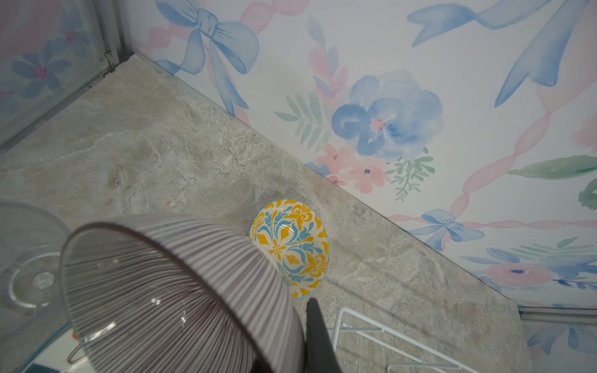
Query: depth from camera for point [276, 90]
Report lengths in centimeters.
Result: approx. 32.3 cm
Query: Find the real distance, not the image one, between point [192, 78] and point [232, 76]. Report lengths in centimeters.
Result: approx. 7.6 cm
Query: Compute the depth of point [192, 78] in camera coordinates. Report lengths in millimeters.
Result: approx. 346 mm
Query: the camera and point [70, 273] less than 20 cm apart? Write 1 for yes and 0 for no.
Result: 1
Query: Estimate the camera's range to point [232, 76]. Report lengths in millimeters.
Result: approx. 326 mm
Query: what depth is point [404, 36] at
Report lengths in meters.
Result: approx. 0.232 m
